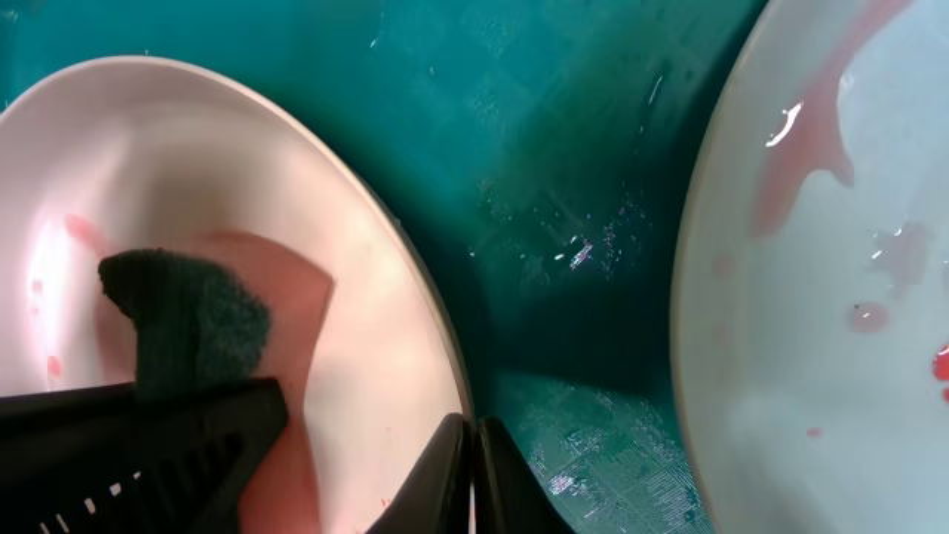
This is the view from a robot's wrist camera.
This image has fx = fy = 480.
[request] how far to strafe and how far to raise or lower to aim at the mint green plate at pixel (831, 298)
[reply] 6.5cm to the right and 3.0cm up should do it.
